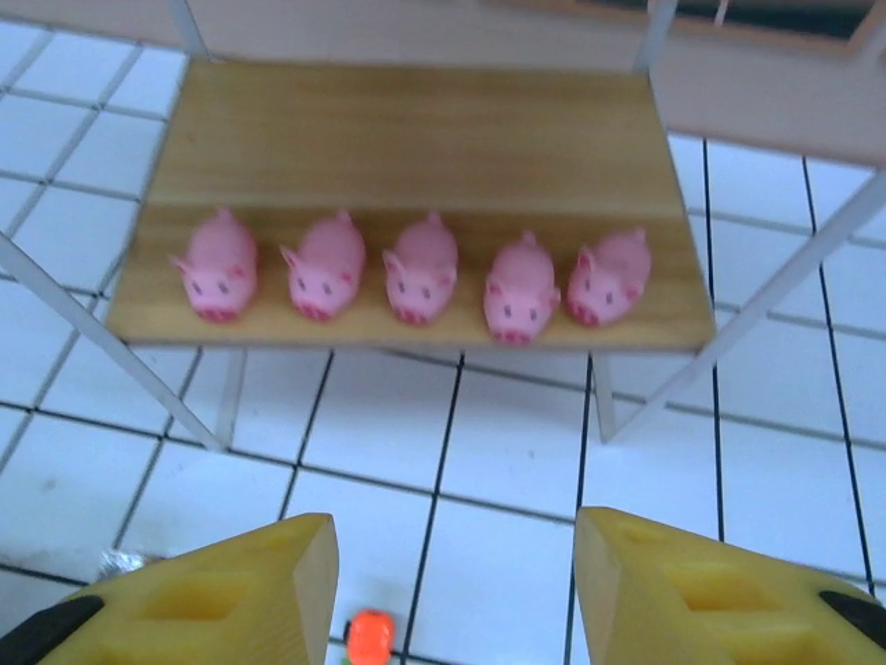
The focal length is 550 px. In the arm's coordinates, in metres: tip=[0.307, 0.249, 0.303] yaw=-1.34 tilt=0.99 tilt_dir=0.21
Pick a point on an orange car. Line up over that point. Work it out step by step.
Orange car: pixel (370, 629)
Going straight down, the gripper lands at: (436, 622)
Offset right in the image ~ -0.038 m
Offset up in the image ~ -0.004 m
Image right, in the arm's axes = (cos(yaw), sin(yaw)) = (cos(-1.34), sin(-1.34)) = (0.229, -0.973)
Image up, in the arm's axes = (-sin(yaw), cos(yaw)) = (0.973, 0.229)
Move = offset right * image right + offset up * image up = -0.038 * (0.229, -0.973) + (-0.004) * (0.973, 0.229) = (-0.013, 0.036) m
New position = tip + move = (0.307, 0.249) + (-0.013, 0.036) = (0.294, 0.285) m
Distance to move = sqrt((-0.013)**2 + 0.036**2) = 0.038 m
Lined up to begin with (within 0.02 m)? 0.038 >= 0.02, so no
